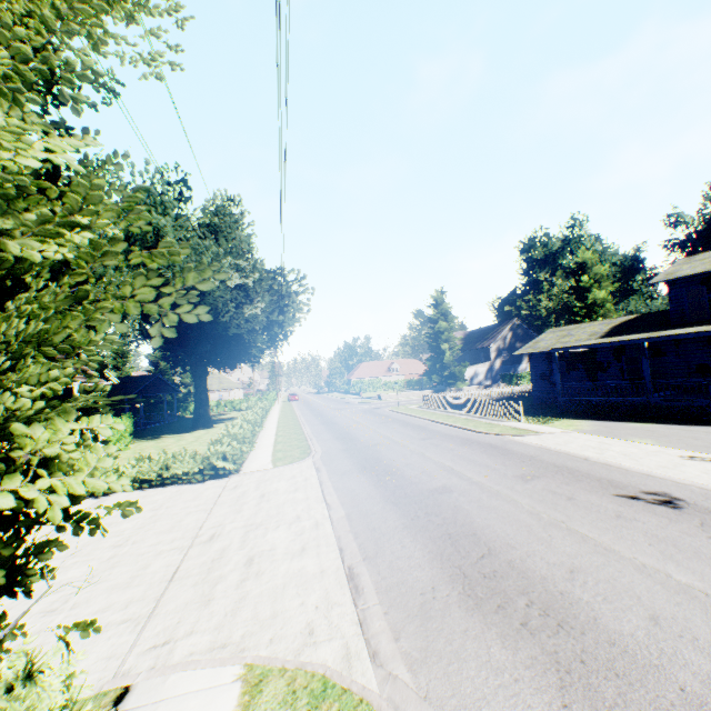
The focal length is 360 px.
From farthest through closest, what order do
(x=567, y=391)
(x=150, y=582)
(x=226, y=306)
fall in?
(x=567, y=391) > (x=226, y=306) > (x=150, y=582)

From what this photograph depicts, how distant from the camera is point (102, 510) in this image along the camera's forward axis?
36.8 ft

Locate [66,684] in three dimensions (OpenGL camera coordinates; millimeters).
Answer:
(-2943, -3350, -3615)

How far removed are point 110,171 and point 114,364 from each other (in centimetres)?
3496

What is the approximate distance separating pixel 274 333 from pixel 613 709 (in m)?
32.6

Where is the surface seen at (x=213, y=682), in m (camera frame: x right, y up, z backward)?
(-1.65, -3.80, -4.13)

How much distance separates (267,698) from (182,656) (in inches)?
60.7

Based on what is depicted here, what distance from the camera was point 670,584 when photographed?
17.5 ft

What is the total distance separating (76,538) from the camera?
29.9 feet

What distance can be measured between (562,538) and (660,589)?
1816 mm

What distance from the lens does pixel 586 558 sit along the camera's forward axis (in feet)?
20.4

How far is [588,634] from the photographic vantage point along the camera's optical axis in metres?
4.49

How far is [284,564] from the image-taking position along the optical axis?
6.77 metres

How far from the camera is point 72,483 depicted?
1.89 metres

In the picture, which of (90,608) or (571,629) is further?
(90,608)

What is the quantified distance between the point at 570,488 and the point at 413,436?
1053 cm

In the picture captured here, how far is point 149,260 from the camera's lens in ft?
8.76

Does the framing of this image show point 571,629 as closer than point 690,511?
Yes

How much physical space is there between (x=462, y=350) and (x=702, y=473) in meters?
58.3

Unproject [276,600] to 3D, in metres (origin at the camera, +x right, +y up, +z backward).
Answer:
(-1.27, -3.92, -5.68)

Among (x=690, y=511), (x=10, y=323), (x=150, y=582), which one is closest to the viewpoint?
(x=10, y=323)

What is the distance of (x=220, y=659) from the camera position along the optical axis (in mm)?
4480

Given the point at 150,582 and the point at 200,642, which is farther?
the point at 150,582
